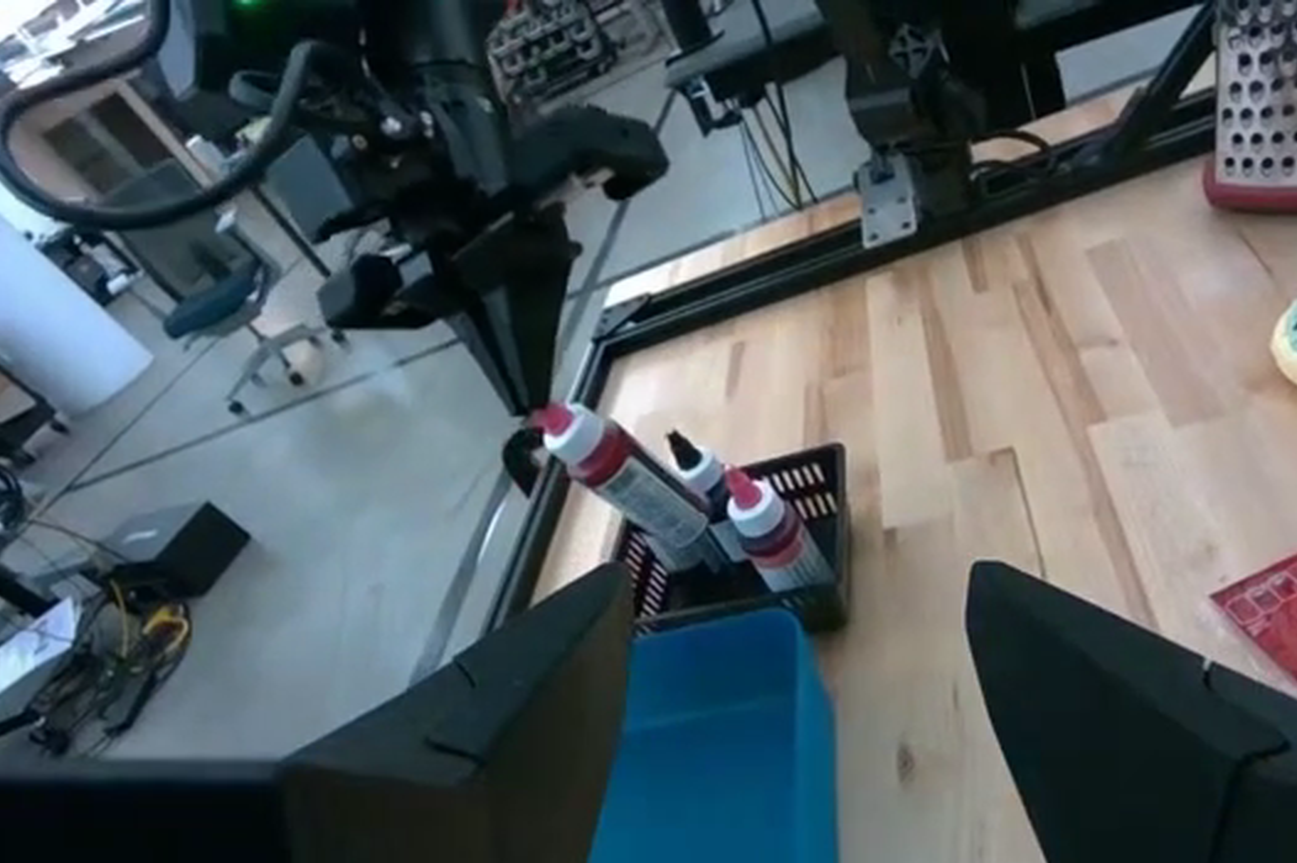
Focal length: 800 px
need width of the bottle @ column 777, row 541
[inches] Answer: 1.3
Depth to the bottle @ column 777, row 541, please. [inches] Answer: 16.7
